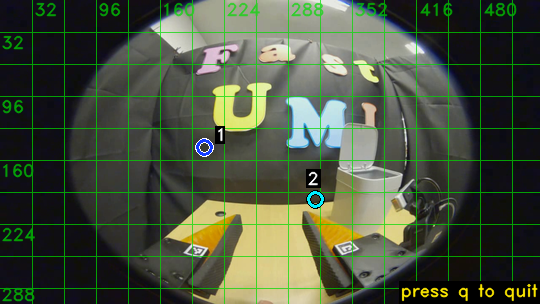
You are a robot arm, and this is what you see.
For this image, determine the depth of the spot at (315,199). 30.8 in
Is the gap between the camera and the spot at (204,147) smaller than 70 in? Yes
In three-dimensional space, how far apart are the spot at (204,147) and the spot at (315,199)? 30.1 in
